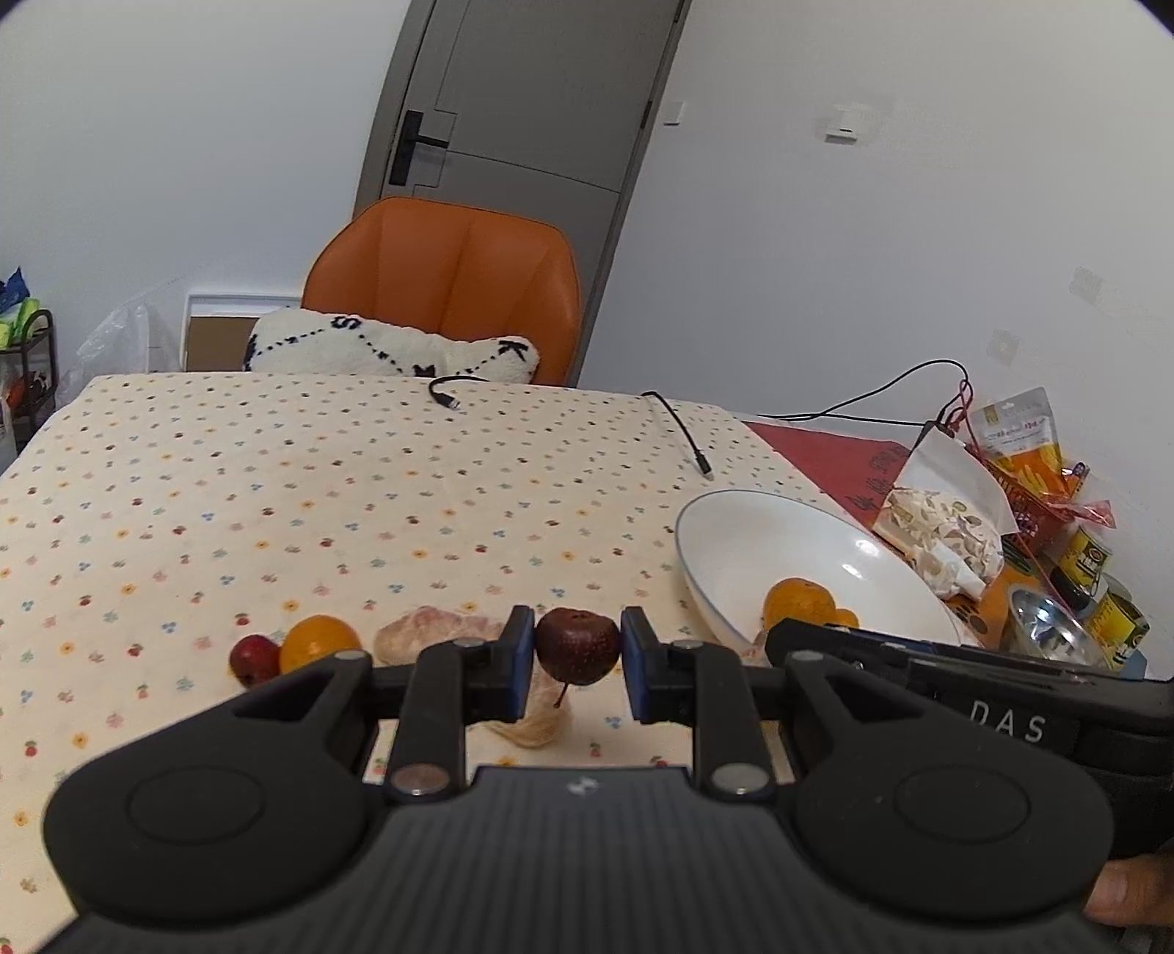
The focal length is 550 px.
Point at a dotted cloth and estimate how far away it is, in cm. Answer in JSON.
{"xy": [293, 500], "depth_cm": 30.0}
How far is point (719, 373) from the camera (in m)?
1.366
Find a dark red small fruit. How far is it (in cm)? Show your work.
Pixel: (576, 644)
Edges: (571, 608), (586, 686)
Apparent span = sqrt((586 - 571)**2 + (686 - 608)**2) = 79 px
True span ~ 2.2 cm
Depth = focal length * true span / apparent span = 550 * 2.2 / 79 = 15.3 cm
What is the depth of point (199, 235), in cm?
117.3
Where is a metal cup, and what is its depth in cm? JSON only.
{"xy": [1041, 623], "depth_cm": 34.9}
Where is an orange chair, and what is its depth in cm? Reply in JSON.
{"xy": [447, 278], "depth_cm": 88.9}
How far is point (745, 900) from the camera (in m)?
0.040
